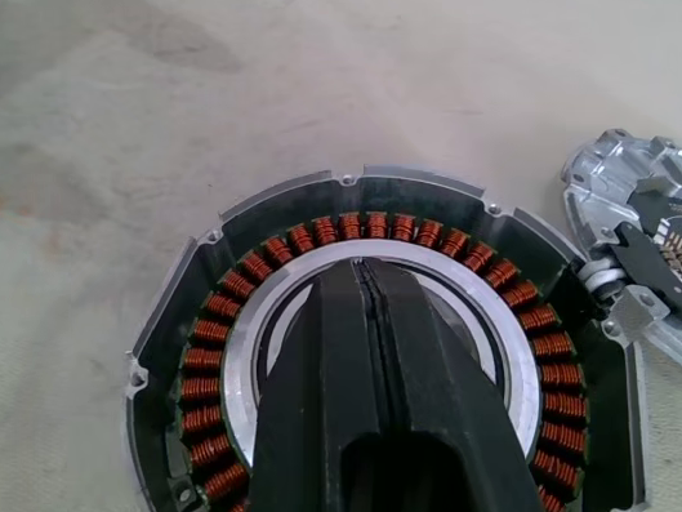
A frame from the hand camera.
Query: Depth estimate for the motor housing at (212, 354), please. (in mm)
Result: Roughly 104 mm from the viewpoint.
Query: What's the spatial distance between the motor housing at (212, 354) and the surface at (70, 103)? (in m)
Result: 0.137 m
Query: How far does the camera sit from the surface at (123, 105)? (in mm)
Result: 186 mm, roughly.
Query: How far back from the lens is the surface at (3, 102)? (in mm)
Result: It's roughly 189 mm from the lens.
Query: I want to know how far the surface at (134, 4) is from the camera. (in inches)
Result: Its depth is about 8.9 in.
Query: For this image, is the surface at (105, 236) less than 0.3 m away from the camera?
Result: yes
